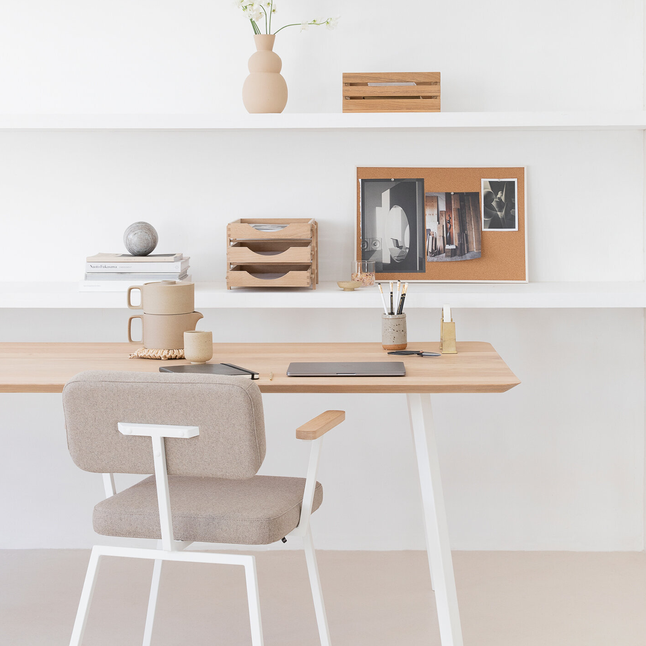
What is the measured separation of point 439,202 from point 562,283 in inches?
20.3

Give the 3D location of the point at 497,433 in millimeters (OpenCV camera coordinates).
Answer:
(636, 404, 2955)

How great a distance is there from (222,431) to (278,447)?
4.46 ft

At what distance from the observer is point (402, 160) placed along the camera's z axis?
2.86 meters

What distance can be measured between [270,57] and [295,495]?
143 cm

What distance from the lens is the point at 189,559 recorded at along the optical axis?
1.76 meters

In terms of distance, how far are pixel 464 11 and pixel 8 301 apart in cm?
181

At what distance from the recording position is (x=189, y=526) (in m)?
1.81

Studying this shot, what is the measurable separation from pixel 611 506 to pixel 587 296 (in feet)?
2.81

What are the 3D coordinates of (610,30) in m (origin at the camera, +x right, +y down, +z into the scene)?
(0.98, -1.00, 2.78)

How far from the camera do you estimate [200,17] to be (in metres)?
2.81

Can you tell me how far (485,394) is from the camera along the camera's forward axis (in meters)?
2.98

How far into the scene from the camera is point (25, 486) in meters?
3.02

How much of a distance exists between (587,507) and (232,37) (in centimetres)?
209

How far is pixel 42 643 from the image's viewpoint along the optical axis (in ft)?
7.54

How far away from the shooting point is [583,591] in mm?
2615

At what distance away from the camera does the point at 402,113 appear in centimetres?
253

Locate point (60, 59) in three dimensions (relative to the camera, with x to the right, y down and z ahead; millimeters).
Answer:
(-914, -916, 2837)
